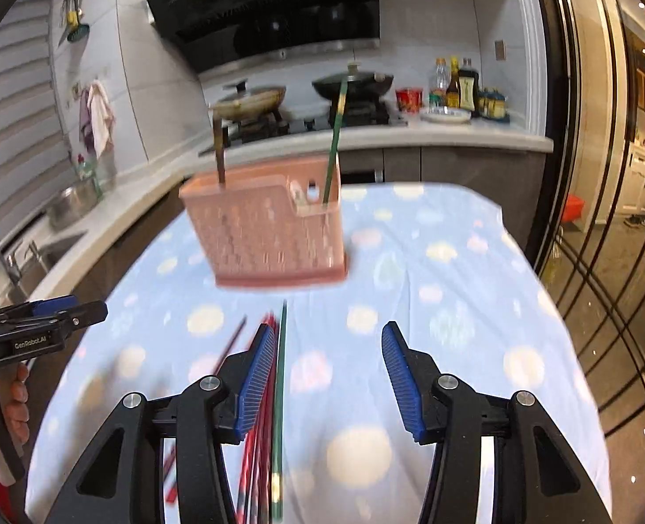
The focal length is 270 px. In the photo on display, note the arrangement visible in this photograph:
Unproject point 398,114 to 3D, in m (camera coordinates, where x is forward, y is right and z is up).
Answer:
(0.980, 0.311, 0.609)

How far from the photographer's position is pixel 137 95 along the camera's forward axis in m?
0.682

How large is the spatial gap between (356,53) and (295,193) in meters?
1.137

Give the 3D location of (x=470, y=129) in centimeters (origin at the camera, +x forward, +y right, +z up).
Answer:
(72.3, 48.3, 43.5)

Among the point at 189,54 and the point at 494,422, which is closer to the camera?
the point at 494,422

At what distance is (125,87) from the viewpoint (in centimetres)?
61.9

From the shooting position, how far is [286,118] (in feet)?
3.950

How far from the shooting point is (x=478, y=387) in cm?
20.3

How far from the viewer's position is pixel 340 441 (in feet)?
0.624

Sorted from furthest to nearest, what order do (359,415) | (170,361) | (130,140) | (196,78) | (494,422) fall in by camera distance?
(196,78)
(130,140)
(170,361)
(359,415)
(494,422)

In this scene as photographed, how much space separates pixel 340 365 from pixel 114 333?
33.3cm

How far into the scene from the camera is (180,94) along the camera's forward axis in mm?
946

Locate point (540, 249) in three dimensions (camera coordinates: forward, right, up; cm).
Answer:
(90.4, 93.7, 5.6)

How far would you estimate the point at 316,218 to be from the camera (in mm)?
290

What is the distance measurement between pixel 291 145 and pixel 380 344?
0.677 metres

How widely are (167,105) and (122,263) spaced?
0.737 metres

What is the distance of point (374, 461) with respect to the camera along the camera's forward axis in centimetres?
17.1

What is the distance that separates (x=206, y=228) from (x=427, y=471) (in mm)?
336

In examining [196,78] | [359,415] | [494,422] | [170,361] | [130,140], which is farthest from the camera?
[196,78]

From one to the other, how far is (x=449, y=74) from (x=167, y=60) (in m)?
1.258

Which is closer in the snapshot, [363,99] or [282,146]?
[282,146]

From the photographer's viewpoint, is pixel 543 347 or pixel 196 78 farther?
pixel 196 78

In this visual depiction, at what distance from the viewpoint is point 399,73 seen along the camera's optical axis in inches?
41.10
